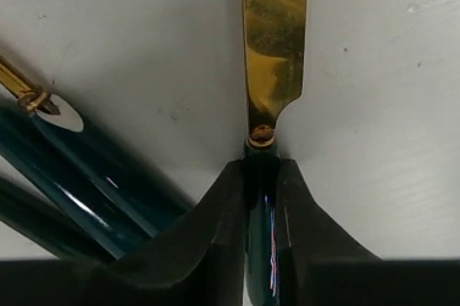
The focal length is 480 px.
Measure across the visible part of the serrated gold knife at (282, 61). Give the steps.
True span ≈ 1.4 cm
Edge pixels: (245, 61), (303, 61)
Apparent span = 303 − 245 = 58 px
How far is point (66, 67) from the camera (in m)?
0.13
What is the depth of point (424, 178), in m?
0.16
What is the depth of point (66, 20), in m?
0.12
